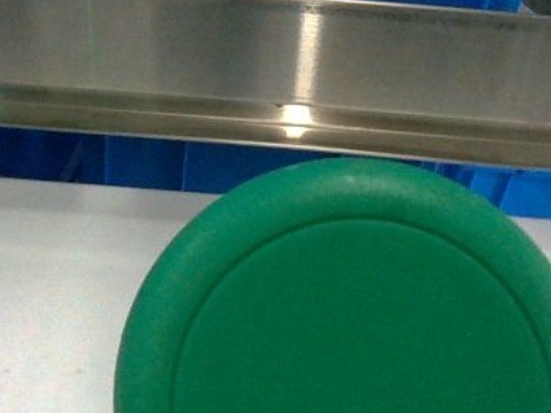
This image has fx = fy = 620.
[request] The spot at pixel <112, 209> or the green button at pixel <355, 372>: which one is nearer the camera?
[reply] The green button at pixel <355, 372>.
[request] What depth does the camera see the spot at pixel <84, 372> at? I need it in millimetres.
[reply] Around 360 mm.
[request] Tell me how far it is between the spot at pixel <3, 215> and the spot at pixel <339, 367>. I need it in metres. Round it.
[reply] Around 0.44 m.
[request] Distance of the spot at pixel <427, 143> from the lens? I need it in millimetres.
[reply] Around 409 mm.
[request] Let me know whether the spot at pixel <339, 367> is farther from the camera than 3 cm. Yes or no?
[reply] Yes.
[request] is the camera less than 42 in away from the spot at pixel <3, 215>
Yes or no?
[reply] Yes.
